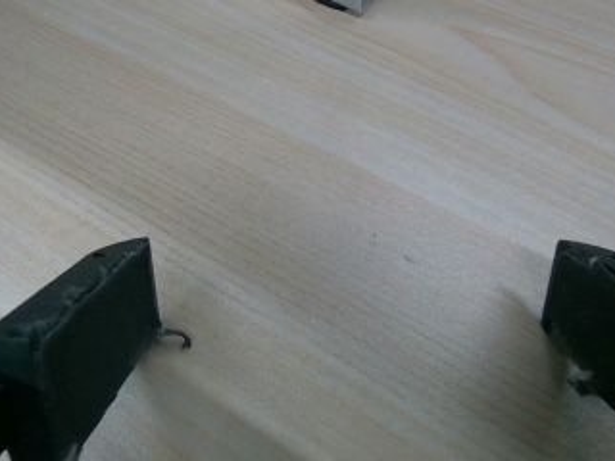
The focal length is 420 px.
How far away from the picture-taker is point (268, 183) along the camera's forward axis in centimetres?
11.9

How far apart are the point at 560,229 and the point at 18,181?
15.2cm

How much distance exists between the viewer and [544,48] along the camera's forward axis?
0.142 m

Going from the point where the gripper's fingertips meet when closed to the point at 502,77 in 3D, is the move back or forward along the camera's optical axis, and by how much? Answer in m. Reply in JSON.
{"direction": "forward", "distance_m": 0.024}

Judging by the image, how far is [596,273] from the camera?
0.235 feet

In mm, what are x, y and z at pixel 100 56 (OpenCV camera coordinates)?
(-70, -59, 142)

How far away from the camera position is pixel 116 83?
136 mm

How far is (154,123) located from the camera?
0.128m

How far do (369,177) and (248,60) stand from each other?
60mm

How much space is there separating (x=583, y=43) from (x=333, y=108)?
3.66 inches

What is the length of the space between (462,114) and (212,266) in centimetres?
8.9

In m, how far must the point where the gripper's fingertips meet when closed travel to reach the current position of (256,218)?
0.026

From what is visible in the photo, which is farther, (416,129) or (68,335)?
(416,129)

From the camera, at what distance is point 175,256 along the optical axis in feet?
0.358

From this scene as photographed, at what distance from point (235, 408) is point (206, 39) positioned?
0.120 meters

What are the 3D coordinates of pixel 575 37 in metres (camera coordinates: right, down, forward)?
(0.094, -0.068, 0.144)

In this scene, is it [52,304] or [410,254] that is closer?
[52,304]

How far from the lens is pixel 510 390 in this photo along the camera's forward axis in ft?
0.307

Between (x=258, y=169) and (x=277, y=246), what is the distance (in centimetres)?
2.5

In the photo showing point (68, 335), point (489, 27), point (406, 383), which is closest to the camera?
point (68, 335)

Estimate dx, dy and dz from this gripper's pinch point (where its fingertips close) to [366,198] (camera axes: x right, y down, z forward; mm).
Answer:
(6, -15, 4)

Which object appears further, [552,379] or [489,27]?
[489,27]

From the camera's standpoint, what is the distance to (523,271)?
4.20 inches

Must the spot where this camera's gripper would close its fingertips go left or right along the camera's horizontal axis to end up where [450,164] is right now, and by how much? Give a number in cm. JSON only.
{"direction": "right", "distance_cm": 3.2}

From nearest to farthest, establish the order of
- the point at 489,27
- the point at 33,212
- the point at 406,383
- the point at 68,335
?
the point at 68,335 < the point at 406,383 < the point at 33,212 < the point at 489,27

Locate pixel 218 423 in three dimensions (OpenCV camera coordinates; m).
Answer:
(-0.019, 0.042, 0.091)

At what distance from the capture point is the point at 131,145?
4.92 inches
